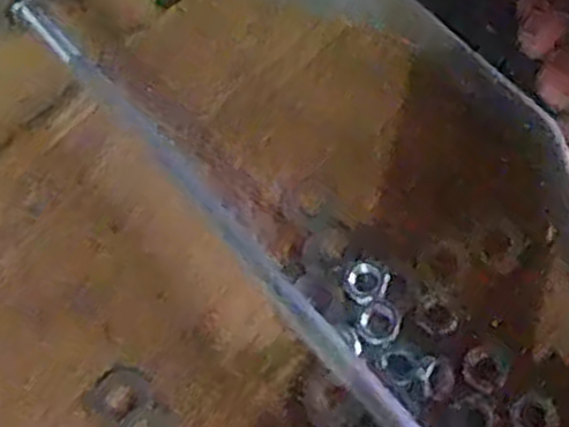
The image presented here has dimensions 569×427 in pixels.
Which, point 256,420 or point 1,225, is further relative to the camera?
point 1,225

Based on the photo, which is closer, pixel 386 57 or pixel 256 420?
pixel 256 420

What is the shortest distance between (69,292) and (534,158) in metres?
0.222

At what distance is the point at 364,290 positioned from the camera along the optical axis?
0.377 m

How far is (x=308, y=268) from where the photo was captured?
392mm

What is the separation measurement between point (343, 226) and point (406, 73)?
0.085 meters

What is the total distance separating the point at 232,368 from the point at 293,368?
0.027 meters

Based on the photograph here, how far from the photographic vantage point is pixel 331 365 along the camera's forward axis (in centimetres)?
37.1

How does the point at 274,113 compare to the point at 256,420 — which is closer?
the point at 256,420

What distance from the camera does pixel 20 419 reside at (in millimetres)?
386

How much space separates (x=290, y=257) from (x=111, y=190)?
9.2 cm

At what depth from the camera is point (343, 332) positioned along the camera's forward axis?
371 mm

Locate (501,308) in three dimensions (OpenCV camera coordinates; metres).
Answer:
(0.096, 0.042, 0.377)

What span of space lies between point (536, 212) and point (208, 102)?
0.547 ft

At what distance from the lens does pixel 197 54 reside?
0.439 meters

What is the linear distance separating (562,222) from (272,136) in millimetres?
143

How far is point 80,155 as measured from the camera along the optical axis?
0.425m

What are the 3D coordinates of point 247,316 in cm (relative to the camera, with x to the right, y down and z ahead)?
(-1.6, 4.5, 38.8)

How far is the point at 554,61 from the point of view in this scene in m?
0.399

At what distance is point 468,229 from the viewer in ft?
1.291

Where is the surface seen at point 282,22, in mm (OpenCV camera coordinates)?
(-1, -97, 439)
